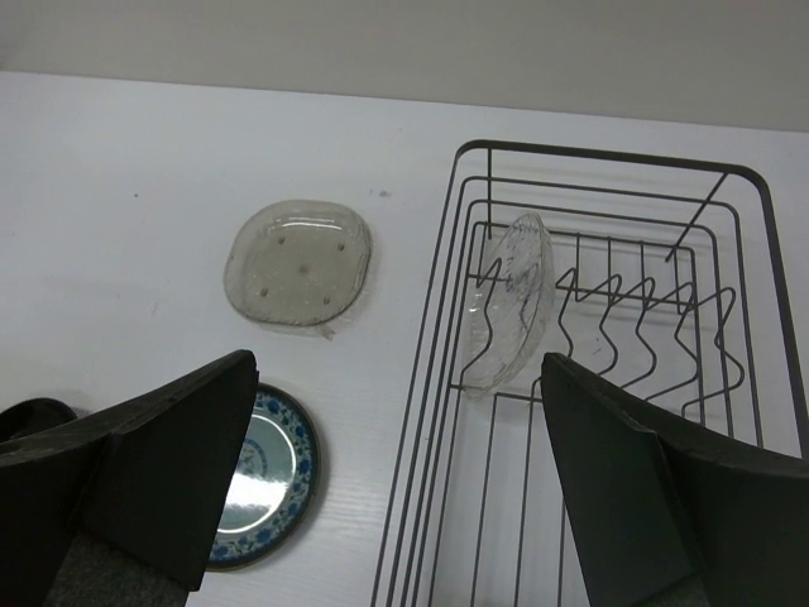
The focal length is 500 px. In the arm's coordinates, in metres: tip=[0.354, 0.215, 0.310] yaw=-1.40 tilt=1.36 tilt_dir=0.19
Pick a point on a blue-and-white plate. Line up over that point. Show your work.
Blue-and-white plate: pixel (273, 483)
Where the gripper would land: (442, 490)
Offset right in the picture ~ -0.141 m
Offset up in the picture ~ 0.005 m
Picture right, in the arm's axes = (cos(yaw), sin(yaw)) = (cos(-1.40), sin(-1.40)) = (0.170, -0.985)
Picture up, in the arm's axes = (-sin(yaw), cos(yaw)) = (0.985, 0.170)
Move = offset right * picture right + offset up * picture up = -0.141 * (0.170, -0.985) + 0.005 * (0.985, 0.170) = (-0.019, 0.140) m
Goal = tip + move = (0.354, 0.215) + (-0.019, 0.140) = (0.335, 0.355) m
Distance to move = sqrt((-0.019)**2 + 0.140**2) = 0.141 m
Lined up to begin with (within 0.02 m)? 0.141 >= 0.02, so no
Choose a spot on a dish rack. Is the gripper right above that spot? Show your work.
Dish rack: pixel (673, 283)
Where the gripper would land: (442, 490)
Offset right in the picture ~ 0.225 m
Offset up in the picture ~ 0.186 m
Picture right, in the arm's axes = (cos(yaw), sin(yaw)) = (cos(-1.40), sin(-1.40)) = (0.170, -0.985)
Picture up, in the arm's axes = (-sin(yaw), cos(yaw)) = (0.985, 0.170)
Move = offset right * picture right + offset up * picture up = 0.225 * (0.170, -0.985) + 0.186 * (0.985, 0.170) = (0.221, -0.190) m
Goal = tip + move = (0.354, 0.215) + (0.221, -0.190) = (0.575, 0.025) m
Distance to move = sqrt(0.221**2 + (-0.190)**2) = 0.291 m
Lined up (within 0.02 m)? 0.291 >= 0.02, so no
